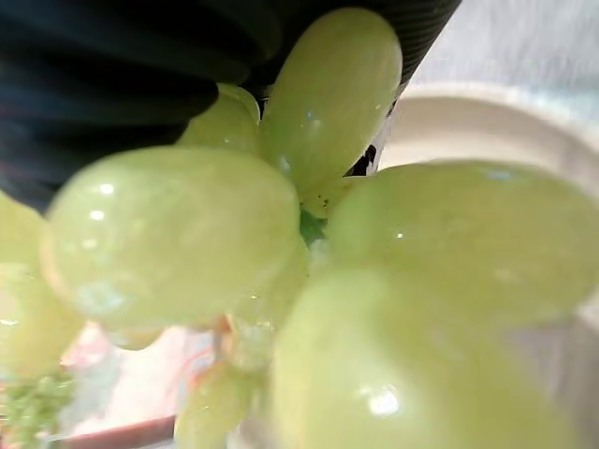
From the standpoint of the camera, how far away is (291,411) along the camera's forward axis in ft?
0.404

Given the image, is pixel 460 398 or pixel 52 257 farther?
pixel 460 398

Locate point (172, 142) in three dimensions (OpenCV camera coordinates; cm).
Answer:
(-2.7, -2.3, 7.1)

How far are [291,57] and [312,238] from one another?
0.176 ft

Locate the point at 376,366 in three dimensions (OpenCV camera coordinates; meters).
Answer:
(0.032, 0.044, 0.104)

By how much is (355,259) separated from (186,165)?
0.062 metres

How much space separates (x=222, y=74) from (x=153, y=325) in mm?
65

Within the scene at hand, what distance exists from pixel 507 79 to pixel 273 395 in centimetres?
66.4

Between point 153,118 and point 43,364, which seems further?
point 43,364

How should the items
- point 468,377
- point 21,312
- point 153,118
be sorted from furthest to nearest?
point 468,377, point 21,312, point 153,118

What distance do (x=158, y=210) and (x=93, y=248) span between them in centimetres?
1.7

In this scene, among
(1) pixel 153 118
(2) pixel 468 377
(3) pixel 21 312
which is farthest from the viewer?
(2) pixel 468 377

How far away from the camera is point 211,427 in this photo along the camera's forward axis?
13.5 cm

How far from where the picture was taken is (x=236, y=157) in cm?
7.7

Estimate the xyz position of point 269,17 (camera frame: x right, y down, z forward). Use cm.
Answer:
(-0.3, -4.5, 6.0)

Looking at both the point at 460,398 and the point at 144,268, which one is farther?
the point at 460,398

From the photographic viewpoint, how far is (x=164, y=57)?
5.6cm

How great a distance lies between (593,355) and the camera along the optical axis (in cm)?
10.9

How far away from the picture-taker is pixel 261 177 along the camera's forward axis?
0.261 ft

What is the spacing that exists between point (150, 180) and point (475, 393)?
0.439ft

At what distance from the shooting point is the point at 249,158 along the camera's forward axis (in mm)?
79

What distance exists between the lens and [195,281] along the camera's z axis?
3.02 inches

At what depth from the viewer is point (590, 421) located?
0.102 meters
